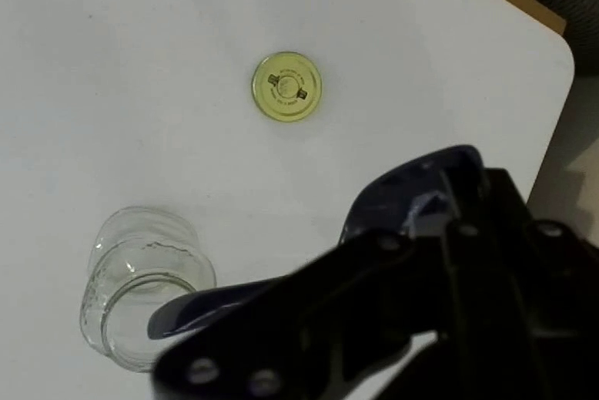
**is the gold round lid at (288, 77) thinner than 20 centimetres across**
Yes.

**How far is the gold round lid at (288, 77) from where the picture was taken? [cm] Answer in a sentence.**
The camera is 53.4 centimetres from the gold round lid at (288, 77).

